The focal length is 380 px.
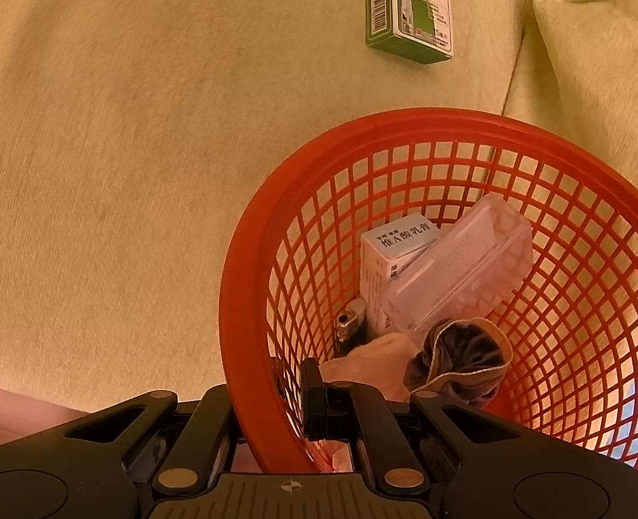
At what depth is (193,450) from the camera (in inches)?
2.40

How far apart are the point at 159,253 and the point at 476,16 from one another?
0.371 metres

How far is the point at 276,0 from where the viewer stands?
0.709ft

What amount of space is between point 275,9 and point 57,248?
20.6 centimetres

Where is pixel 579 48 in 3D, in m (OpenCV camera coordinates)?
(0.237, -0.192, 0.243)

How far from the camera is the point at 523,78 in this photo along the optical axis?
313 millimetres

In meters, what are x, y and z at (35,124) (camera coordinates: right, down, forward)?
(-0.155, -0.078, 0.158)

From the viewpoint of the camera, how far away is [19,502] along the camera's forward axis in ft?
0.119

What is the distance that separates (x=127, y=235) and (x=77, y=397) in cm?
10.7

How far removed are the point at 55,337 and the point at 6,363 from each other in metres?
0.040

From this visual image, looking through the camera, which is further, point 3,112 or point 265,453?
point 3,112

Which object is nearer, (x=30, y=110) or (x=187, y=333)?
(x=30, y=110)

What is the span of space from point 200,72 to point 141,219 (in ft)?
0.314

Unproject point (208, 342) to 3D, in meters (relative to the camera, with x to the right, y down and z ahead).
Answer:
(-0.069, 0.053, 0.229)

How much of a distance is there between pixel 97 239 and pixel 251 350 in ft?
0.494

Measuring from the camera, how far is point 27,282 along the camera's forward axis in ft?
0.551

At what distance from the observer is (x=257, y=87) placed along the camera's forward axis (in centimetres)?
22.1

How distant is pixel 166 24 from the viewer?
0.185 m

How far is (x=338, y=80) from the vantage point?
0.248 m

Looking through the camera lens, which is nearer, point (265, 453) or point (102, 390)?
point (265, 453)

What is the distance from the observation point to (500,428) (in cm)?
6.6
